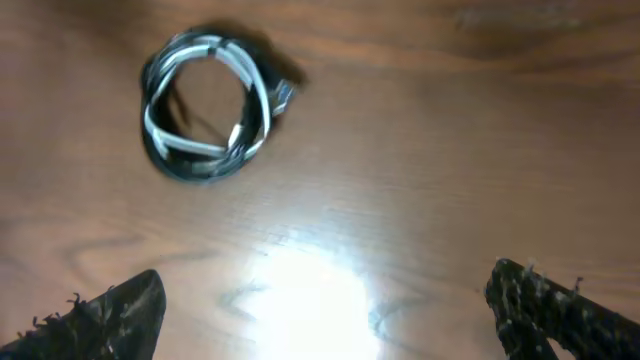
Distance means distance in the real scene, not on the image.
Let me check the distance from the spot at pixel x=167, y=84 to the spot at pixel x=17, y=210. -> 0.246m
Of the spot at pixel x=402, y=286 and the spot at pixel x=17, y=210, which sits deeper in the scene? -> the spot at pixel x=17, y=210
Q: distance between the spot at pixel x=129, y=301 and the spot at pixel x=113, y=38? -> 0.328m
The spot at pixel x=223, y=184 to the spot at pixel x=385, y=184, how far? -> 0.147m
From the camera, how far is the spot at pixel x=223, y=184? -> 0.302m
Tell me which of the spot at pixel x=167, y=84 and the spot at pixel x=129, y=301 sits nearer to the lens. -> the spot at pixel x=129, y=301
